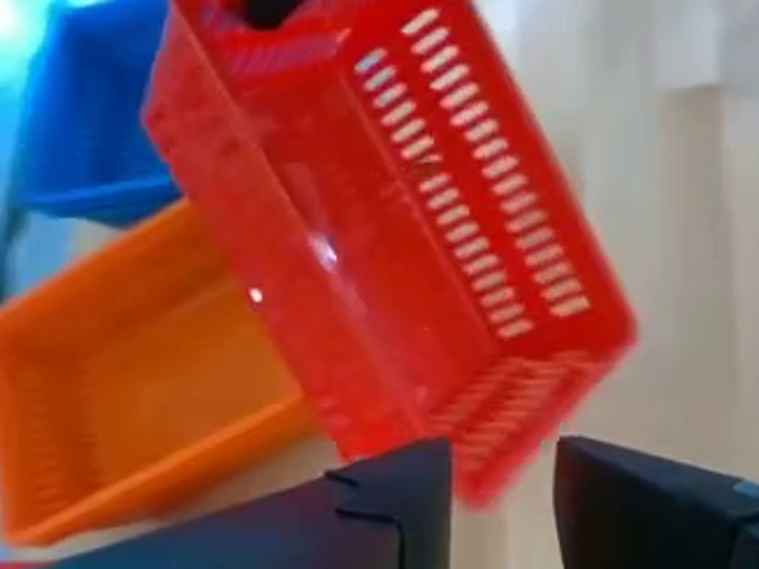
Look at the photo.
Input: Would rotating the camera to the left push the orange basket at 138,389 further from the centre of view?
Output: No
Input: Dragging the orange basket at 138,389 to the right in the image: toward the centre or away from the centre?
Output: Toward the centre
